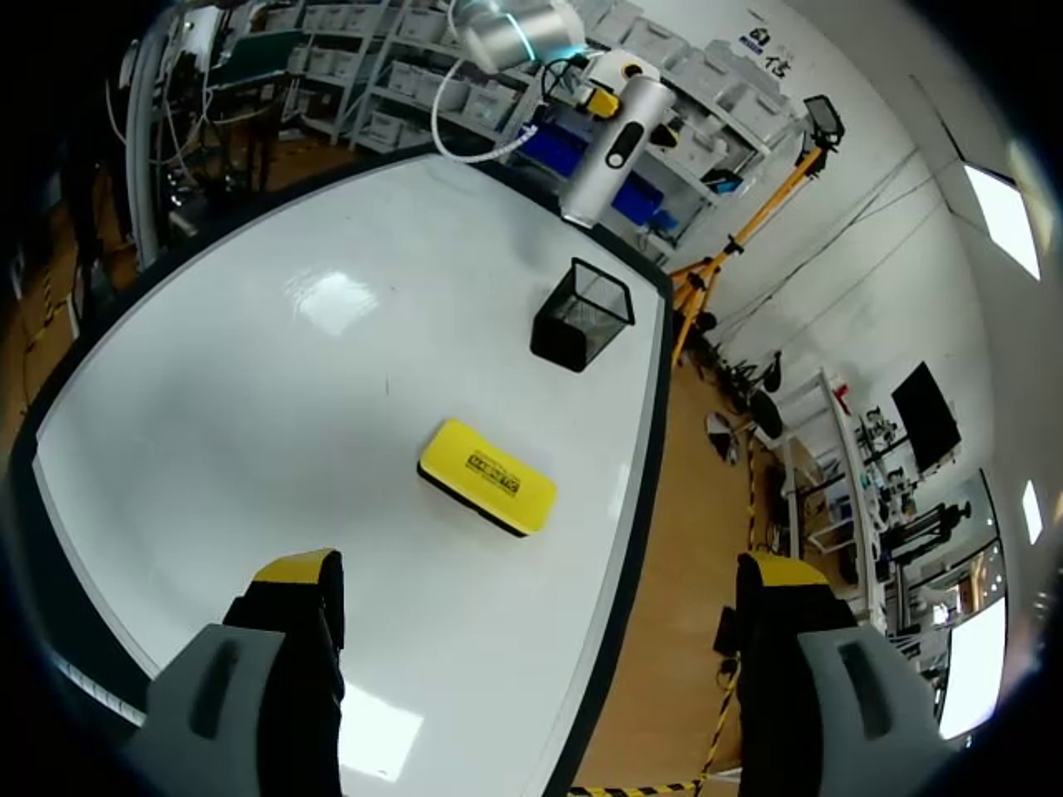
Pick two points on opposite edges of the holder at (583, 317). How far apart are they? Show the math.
Real size: about 12.2 cm
Edge pixels: (555, 362), (612, 276)
Apparent size = sqrt((612 - 555)^2 + (362 - 276)^2) = 103 px
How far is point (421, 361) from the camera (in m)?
0.321
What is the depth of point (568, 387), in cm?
39.8
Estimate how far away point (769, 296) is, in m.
2.053
